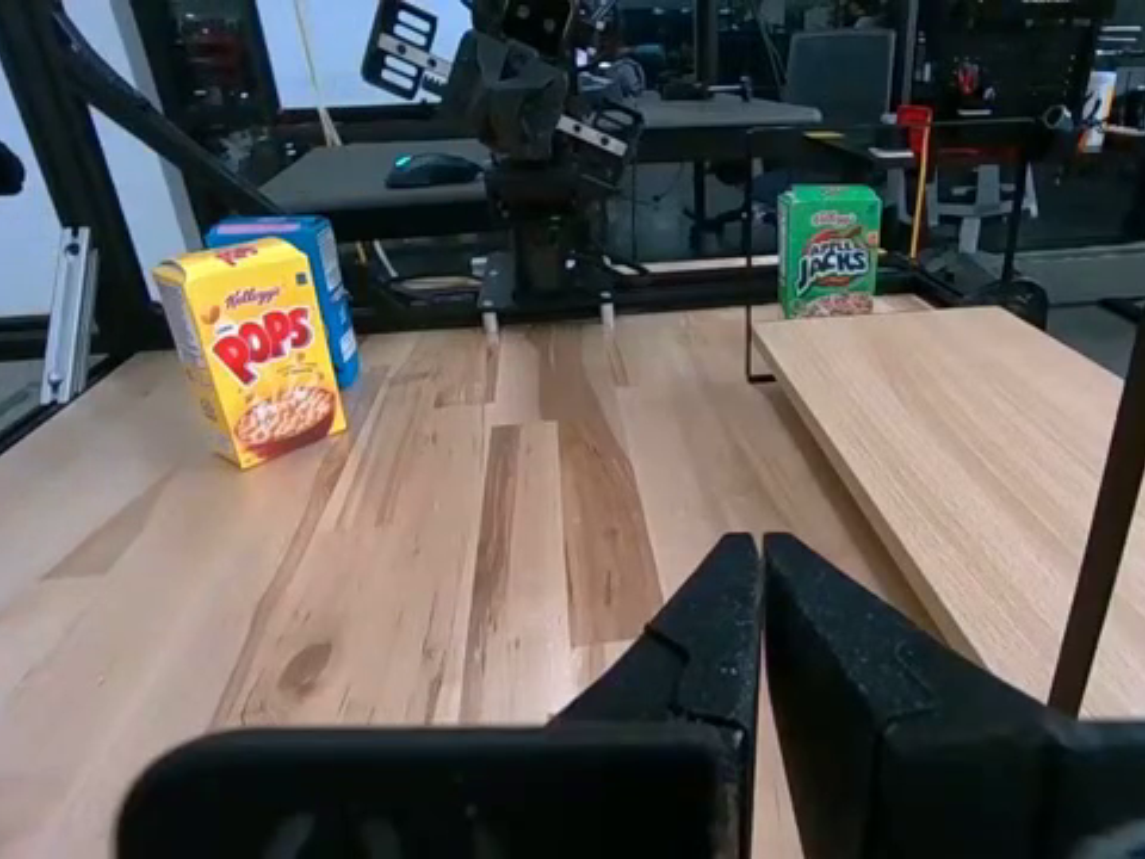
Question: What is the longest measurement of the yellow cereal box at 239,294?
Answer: 12.8 centimeters

